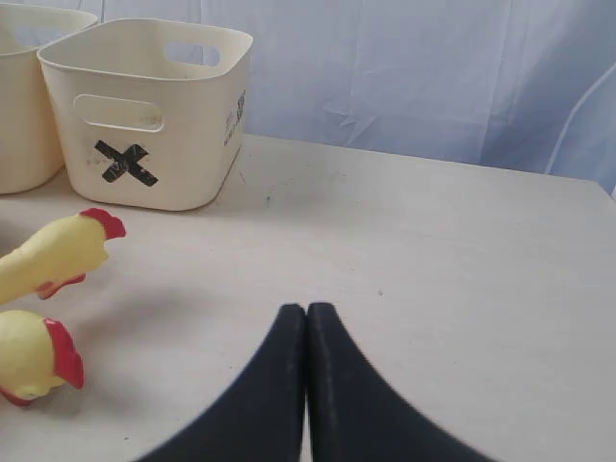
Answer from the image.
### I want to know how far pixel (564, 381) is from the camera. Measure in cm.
Measured from the camera, pixel (564, 381) is 35 cm away.

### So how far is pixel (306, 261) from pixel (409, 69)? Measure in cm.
distance from pixel (306, 261) to pixel (409, 69) is roughly 42 cm

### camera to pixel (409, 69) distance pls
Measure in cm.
In this image, the depth of pixel (409, 69) is roughly 74 cm.

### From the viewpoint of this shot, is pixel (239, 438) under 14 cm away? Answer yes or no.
yes

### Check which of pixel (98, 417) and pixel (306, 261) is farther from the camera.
Of the pair pixel (98, 417) and pixel (306, 261), the one farther out is pixel (306, 261).

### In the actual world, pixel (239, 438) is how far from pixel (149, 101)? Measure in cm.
The 3D distance between pixel (239, 438) and pixel (149, 101) comes to 40 cm.

